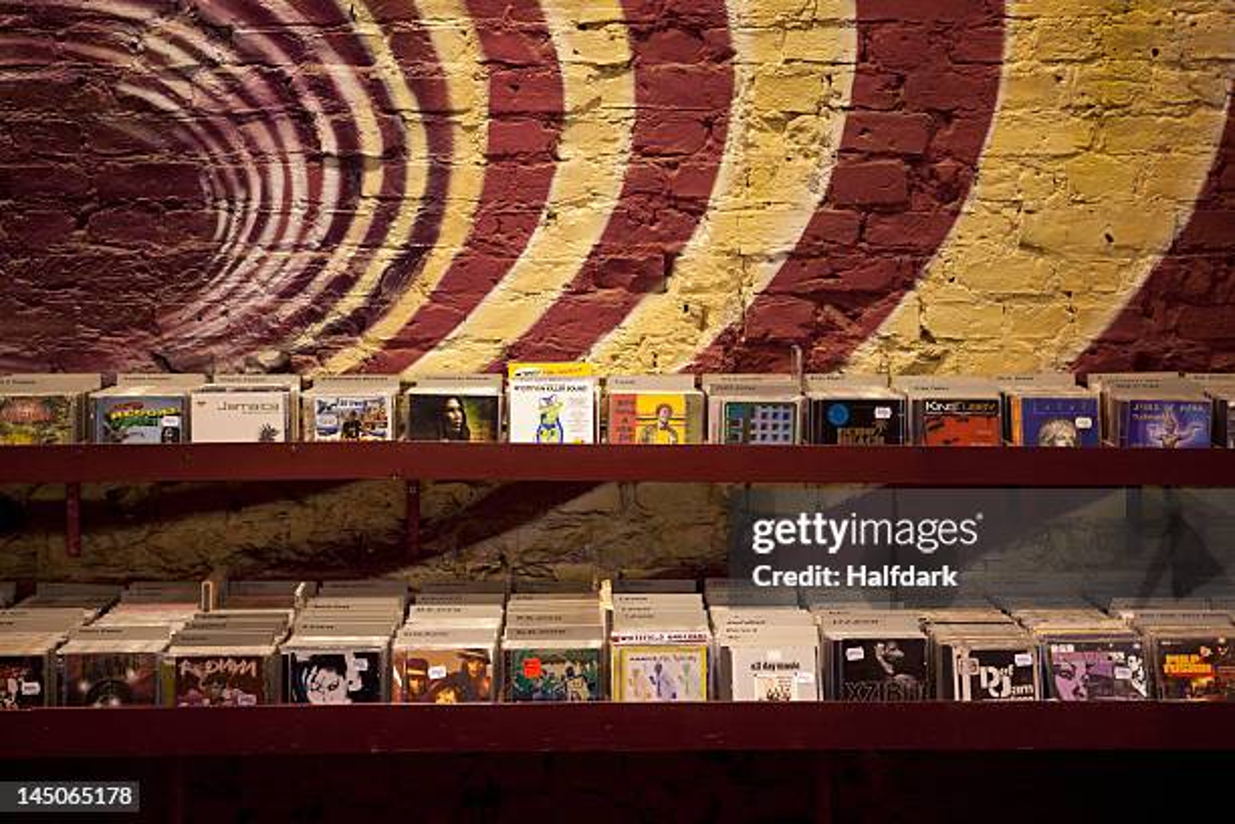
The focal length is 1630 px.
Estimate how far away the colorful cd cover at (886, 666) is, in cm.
336.3
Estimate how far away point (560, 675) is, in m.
3.328
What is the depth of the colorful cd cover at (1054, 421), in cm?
346.5
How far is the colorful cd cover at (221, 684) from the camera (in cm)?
331.4
